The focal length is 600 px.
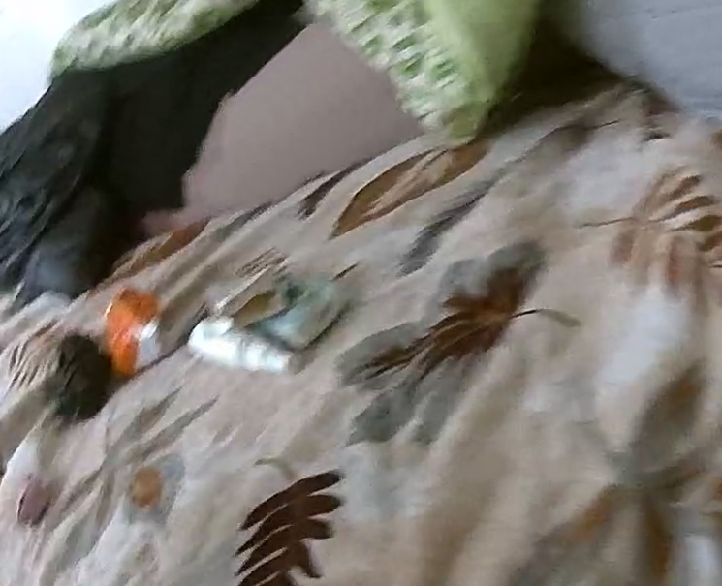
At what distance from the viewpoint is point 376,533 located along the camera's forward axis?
24.4 centimetres

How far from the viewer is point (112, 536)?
13.29 inches

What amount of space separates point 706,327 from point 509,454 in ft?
0.397

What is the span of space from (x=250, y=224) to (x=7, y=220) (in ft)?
1.227

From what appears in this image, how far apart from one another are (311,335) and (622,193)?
24.5 cm

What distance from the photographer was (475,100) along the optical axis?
51.3 centimetres

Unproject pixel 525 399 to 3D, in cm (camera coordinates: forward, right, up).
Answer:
(27.7, 8.0, -5.0)

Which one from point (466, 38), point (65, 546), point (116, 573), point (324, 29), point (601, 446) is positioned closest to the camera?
point (601, 446)

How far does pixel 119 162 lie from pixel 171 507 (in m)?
0.554

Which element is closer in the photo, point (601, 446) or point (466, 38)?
point (601, 446)

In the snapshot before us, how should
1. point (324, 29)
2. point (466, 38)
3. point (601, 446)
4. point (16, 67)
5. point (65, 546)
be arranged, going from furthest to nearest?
point (16, 67) → point (324, 29) → point (466, 38) → point (65, 546) → point (601, 446)

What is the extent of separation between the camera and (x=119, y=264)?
2.402ft

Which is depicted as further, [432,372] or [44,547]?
[44,547]

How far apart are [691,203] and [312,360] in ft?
0.883

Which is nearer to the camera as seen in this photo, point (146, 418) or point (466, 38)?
point (146, 418)

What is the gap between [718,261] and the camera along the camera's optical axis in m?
0.295

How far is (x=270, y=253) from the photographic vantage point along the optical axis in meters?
0.567

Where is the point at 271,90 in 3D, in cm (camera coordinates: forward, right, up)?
(70.4, -11.1, 25.5)

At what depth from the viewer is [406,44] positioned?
22.90 inches

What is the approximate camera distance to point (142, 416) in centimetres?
43.4

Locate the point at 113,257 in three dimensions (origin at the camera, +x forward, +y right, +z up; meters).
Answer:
(0.736, -0.320, 0.063)

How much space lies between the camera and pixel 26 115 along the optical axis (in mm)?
782

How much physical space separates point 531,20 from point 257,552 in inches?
19.48
